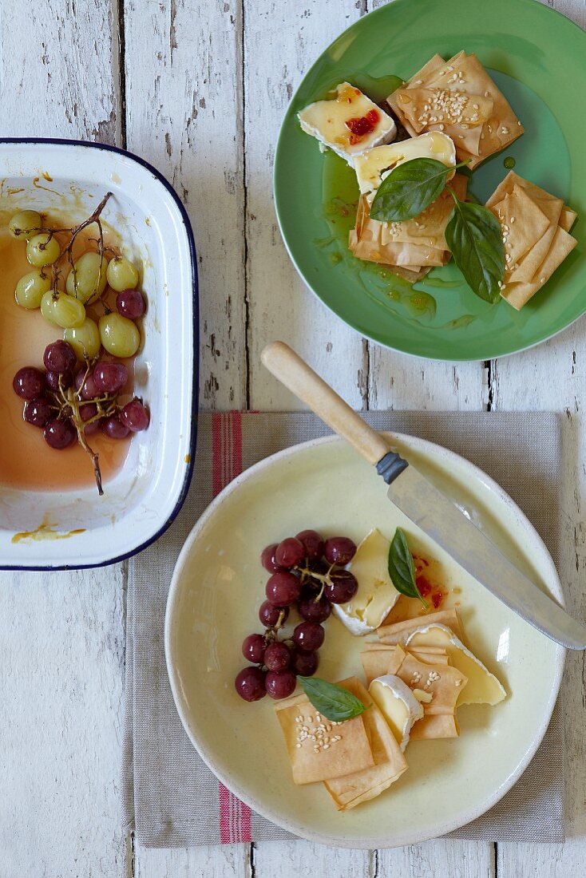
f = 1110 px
measured depth of the bunch of red grape @ column 312, row 600	65.5cm
distance camera to the bunch of green grape @ column 79, row 292	67.4cm
line length the cream colored plate @ column 235, row 605 to the linen placemat @ column 151, row 710	8.5cm
depth at the linen placemat	68.6cm
estimated depth of the melted cheese @ column 369, row 587	66.3cm
depth at the folded pastry parcel @ column 530, row 236	64.9cm
